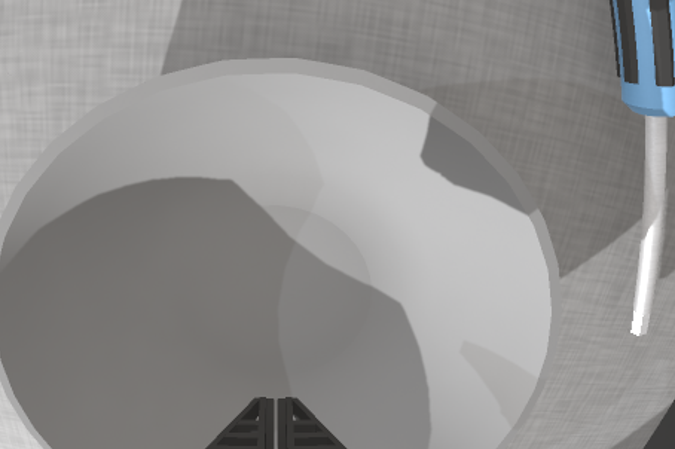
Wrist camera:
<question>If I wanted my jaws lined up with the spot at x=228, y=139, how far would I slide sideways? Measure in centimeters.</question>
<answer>1.2 cm left</answer>
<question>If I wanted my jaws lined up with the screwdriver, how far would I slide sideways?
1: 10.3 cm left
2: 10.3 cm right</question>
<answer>2</answer>
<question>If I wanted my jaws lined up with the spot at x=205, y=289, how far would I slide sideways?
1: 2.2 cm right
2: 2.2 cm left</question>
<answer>2</answer>
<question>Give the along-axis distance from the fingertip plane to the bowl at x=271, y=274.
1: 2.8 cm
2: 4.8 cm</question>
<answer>2</answer>
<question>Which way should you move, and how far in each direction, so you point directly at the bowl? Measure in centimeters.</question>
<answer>0.1 cm left and 0.9 cm up</answer>
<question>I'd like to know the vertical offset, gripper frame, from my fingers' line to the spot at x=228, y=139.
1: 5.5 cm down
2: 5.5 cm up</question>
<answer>2</answer>
